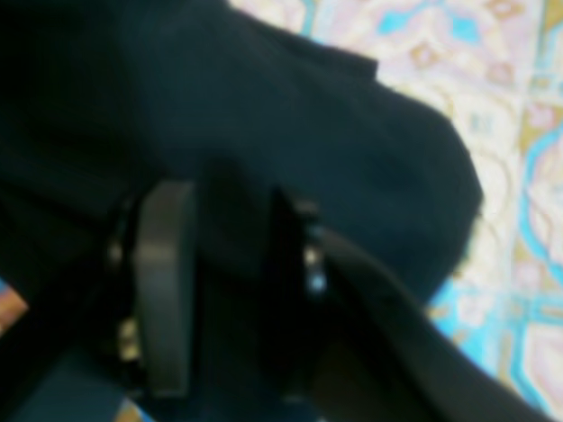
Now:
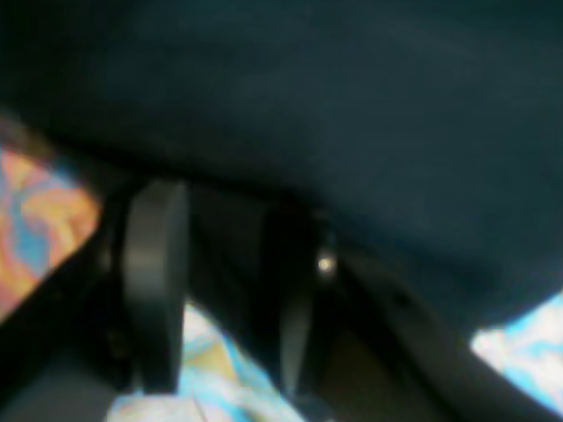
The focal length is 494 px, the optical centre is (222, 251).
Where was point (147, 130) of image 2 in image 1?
[45, 236]
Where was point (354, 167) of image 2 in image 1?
[213, 242]
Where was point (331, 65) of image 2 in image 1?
[185, 165]
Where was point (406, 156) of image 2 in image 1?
[255, 226]
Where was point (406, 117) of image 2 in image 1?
[251, 196]
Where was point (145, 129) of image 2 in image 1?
[43, 235]
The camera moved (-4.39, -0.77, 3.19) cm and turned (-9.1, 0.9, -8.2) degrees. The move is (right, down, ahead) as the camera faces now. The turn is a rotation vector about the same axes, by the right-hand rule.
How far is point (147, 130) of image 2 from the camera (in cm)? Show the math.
Match in image 1: (45, 236)
Lens distortion: small
Without the rotation = (45, 236) rotated by (9.1, -0.9, 8.2) degrees = (42, 130)
Disparity in x = 42 − 147 = -105 px
Pixels from centre = 42 − 222 = -180 px
Depth = (focal length × move right − pixels from centre × move ahead) / disparity = (494 × (-4.39) − (-180) × 3.19) / (-105) = (-2168.66 − (-574.2)) / (-105) = -1594.46 / (-105) = 15.2 cm
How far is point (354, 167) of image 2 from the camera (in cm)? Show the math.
Match in image 1: (213, 242)
Lens distortion: small
Without the rotation = (213, 242) rotated by (9.1, -0.9, 8.2) degrees = (212, 161)
Disparity in x = 212 − 354 = -142 px
Pixels from centre = 212 − 222 = -10 px
Depth = (focal length × move right − pixels from centre × move ahead) / disparity = (494 × (-4.39) − (-10) × 3.19) / (-142) = (-2168.66 − (-31.9)) / (-142) = -2136.76 / (-142) = 15.0 cm
